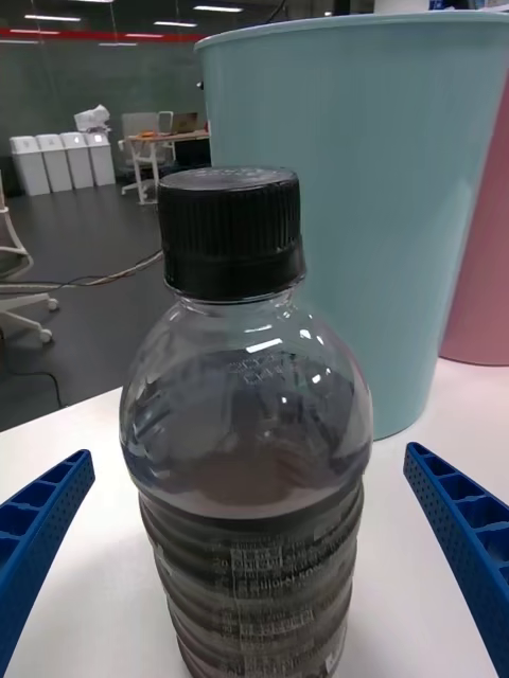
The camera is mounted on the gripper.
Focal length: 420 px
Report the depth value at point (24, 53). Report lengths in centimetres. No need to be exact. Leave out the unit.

532

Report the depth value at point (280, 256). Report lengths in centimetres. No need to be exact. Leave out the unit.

8

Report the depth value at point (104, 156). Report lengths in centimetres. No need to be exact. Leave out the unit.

568

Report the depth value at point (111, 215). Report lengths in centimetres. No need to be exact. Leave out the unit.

448

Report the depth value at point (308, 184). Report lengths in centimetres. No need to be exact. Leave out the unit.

19

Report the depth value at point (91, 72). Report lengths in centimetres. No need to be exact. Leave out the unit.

573

